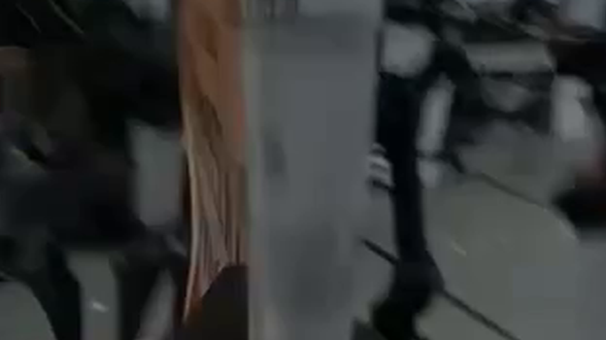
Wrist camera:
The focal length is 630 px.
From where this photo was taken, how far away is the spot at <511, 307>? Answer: Around 307.2 cm.
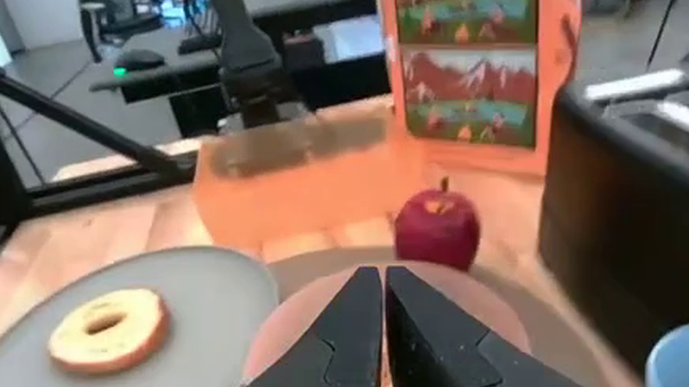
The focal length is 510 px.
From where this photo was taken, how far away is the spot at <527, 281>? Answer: Around 44.7 cm.
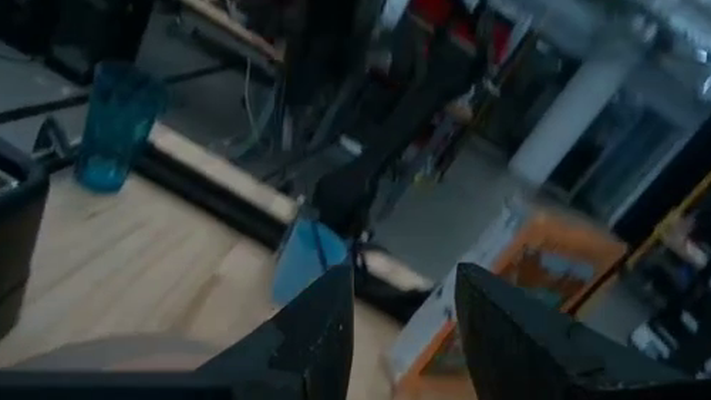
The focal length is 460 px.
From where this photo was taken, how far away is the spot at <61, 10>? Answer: Around 252.5 cm.
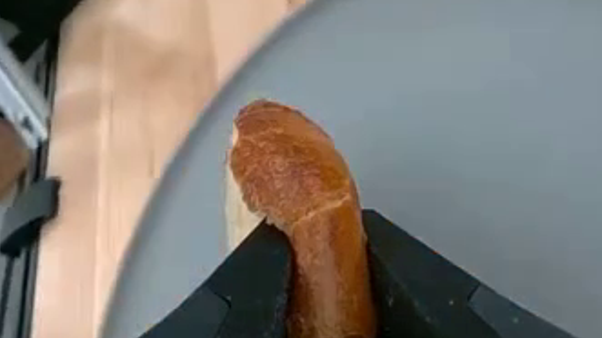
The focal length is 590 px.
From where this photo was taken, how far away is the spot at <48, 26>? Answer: Around 43.2 cm.
